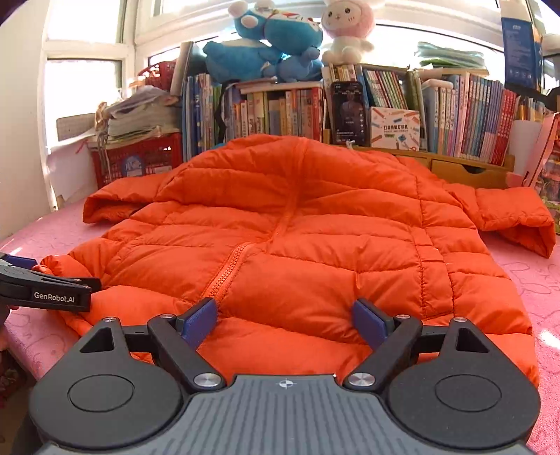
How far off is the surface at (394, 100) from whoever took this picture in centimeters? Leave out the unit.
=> 54
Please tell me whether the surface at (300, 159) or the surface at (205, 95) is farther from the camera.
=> surface at (205, 95)
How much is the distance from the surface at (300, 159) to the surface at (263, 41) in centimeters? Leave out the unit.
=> 50
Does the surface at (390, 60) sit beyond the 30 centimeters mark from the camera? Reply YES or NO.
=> YES
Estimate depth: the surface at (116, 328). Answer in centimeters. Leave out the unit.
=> 8
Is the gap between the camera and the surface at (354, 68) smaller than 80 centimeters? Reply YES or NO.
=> YES
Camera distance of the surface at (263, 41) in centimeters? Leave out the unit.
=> 54
